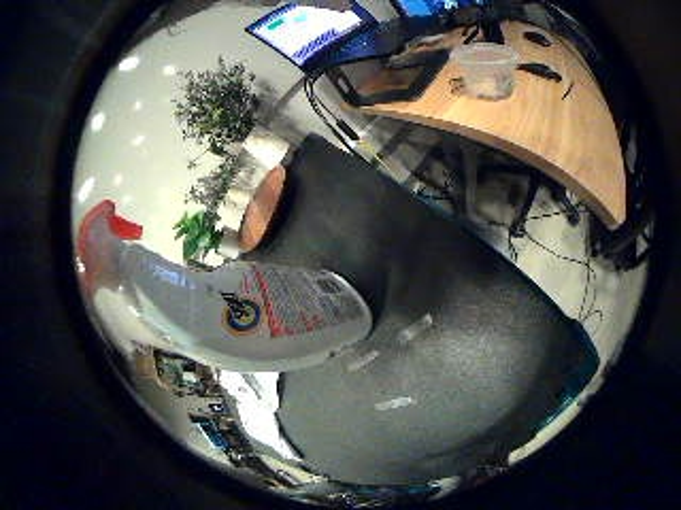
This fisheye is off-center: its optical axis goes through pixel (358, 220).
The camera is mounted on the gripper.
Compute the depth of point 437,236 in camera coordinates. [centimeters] 15.7cm
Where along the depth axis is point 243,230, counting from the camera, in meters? 0.411m
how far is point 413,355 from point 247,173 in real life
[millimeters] 700mm
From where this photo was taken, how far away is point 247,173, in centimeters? 51.9cm
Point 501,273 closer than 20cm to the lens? yes
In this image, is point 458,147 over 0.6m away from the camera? no
